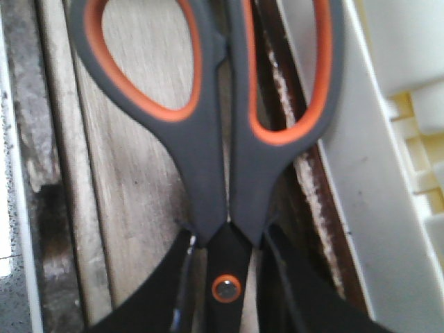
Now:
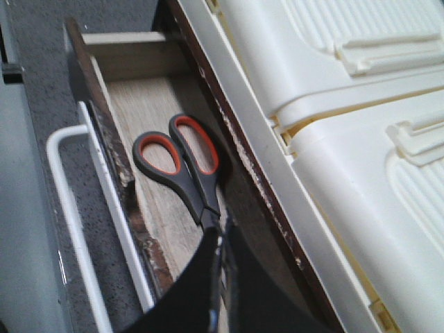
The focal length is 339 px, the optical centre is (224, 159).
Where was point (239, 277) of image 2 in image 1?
on the gripper
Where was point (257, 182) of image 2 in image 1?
[320, 222]
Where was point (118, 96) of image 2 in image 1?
out of view
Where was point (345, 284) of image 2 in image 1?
out of view
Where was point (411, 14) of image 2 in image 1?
out of view
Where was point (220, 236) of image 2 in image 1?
on the gripper
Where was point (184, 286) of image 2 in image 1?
on the gripper
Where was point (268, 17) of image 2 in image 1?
out of view
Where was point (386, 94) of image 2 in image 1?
out of view
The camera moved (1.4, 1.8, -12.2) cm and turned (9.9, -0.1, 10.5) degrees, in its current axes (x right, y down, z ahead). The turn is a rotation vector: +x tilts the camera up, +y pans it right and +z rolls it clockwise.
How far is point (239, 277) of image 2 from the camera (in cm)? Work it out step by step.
In image 1: it moves with the camera, so can't triangulate
Depth ≈ 8.1 cm
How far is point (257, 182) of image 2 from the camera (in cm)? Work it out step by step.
In image 1: (320, 222)
Lens distortion: small
With the camera's turn undone = (320, 222) rotated by (-9.9, 0.1, -10.5) degrees = (341, 265)
Shift in x = 341 − 257 = 84 px
Pixels from centre = 341 − 224 = 117 px
Depth = (focal length × move right − pixels from centre × move ahead) / shift = (339 × 1.4 − 117 × (-12.2)) / 84 = (474.6 − (-1427.4)) / 84 = 1902 / 84 = 22.6 cm
